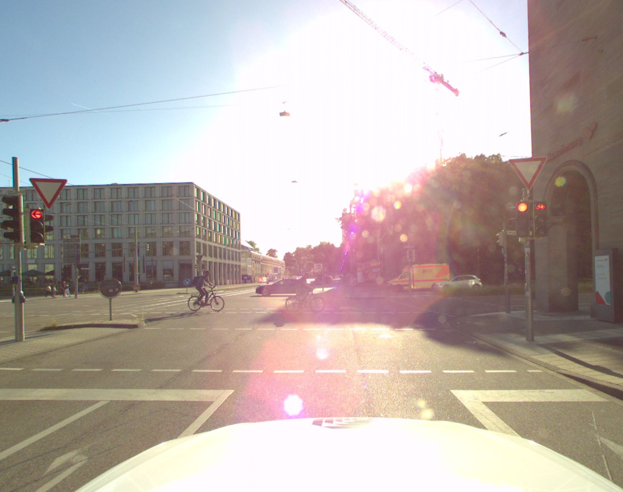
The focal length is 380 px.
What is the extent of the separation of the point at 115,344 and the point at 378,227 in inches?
1589

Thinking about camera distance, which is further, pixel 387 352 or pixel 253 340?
pixel 253 340

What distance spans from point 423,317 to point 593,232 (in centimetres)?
611

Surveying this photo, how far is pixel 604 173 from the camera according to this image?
33.3ft

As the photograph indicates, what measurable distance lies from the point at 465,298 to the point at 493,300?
226cm

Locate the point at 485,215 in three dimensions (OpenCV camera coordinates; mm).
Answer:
(19683, -3347, 41211)

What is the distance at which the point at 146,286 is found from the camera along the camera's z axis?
234 feet

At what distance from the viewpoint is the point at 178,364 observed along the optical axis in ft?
22.7

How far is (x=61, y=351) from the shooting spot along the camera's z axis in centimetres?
828

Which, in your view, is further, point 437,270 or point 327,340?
point 437,270

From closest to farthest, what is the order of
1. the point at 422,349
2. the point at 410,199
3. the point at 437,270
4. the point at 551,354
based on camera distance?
the point at 551,354, the point at 422,349, the point at 437,270, the point at 410,199

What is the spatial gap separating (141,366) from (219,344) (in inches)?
86.0

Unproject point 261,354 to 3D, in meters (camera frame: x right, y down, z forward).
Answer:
(-1.00, 2.18, 7.56)

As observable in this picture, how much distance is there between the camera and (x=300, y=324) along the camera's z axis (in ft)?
40.4

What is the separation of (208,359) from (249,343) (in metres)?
1.78

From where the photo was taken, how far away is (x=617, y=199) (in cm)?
963

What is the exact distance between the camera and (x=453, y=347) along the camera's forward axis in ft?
26.1

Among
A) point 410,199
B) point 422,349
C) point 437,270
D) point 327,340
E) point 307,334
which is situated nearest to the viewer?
point 422,349

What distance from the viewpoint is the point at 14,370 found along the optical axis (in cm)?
661

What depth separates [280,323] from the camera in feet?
41.9

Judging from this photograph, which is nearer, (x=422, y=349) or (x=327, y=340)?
(x=422, y=349)

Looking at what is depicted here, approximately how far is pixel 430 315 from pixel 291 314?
574 centimetres

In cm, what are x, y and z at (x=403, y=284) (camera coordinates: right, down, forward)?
(926, 385, 3662)
